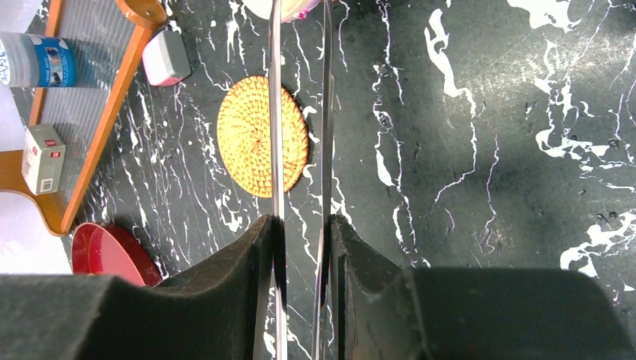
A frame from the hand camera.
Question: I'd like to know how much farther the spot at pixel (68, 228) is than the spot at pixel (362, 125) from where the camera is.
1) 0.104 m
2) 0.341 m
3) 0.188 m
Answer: 2

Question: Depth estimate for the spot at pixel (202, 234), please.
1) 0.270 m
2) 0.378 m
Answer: 2

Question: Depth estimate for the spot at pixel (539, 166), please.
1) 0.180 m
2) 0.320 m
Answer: 1

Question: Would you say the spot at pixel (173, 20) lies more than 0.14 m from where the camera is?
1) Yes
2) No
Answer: 1

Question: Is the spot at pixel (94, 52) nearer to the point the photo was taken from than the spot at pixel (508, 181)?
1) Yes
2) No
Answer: 2

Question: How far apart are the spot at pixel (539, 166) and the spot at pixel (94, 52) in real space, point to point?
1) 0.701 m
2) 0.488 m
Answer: 2

